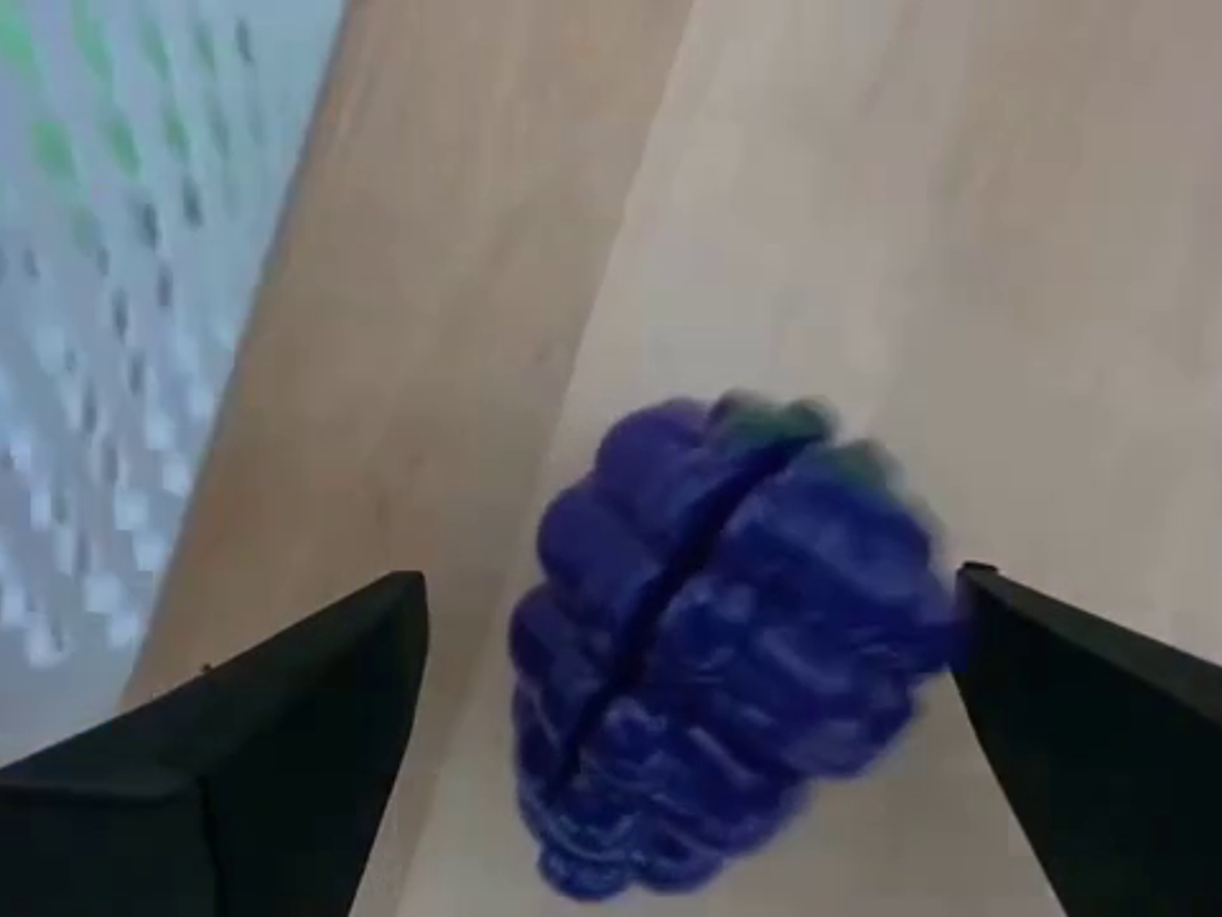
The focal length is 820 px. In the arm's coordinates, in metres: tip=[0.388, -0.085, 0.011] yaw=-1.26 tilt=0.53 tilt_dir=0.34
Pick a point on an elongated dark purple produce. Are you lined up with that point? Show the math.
Elongated dark purple produce: at (734, 627)
Where the gripper would land: (683, 598)
Offset right in the image ≈ 0.003 m
Offset up in the image ≈ -0.003 m
Image right, in the arm's axes = (cos(yaw), sin(yaw)) = (cos(-1.26), sin(-1.26)) = (0.306, -0.952)
Image up, in the arm's axes = (-sin(yaw), cos(yaw)) = (0.952, 0.306)
Move = offset right · image right + offset up · image up = 0.003 · (0.306, -0.952) + (-0.003) · (0.952, 0.306) = (-0.002, -0.004) m
Target = tip + move = (0.388, -0.085) + (-0.002, -0.004) = (0.386, -0.089) m
Length of the move = √((-0.002)² + (-0.004)²) = 0.004 m
Lined up (within 0.02 m)? 0.004 < 0.02, so yes
